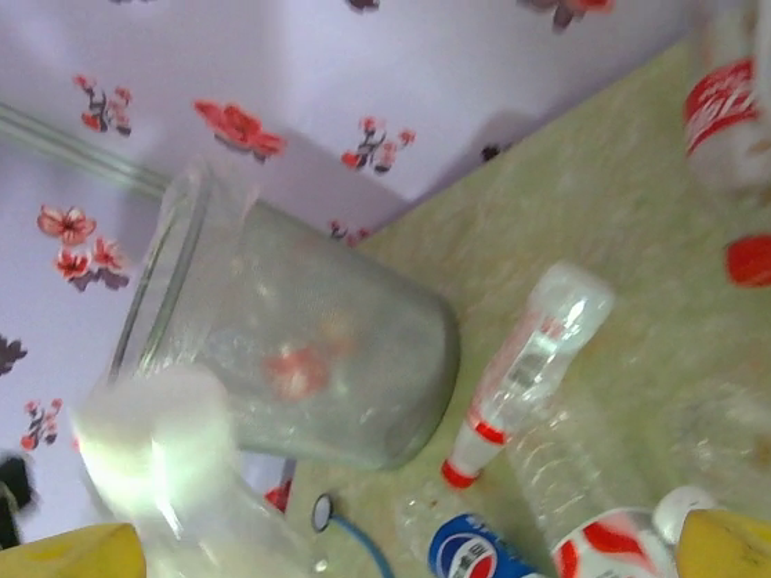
Q1. Someone who gets it right says the Coca-Cola bottle seen at (x=746, y=166) is on which side of the gripper in the camera view, left or right?
A1. right

Q2. Which way, right or left, should a helper shove the red cap seen at (x=759, y=259), as seen by the camera, so the gap between it and the gripper shrinks?
A2. left

Q3. After a horizontal flip of this photo, the Coca-Cola bottle seen at (x=746, y=166) would be on which side of the gripper: right or left?
A3. left

Q4. Mirror this picture across its horizontal midline: is the red cap seen at (x=759, y=259) now right or left of centre?
A4. right

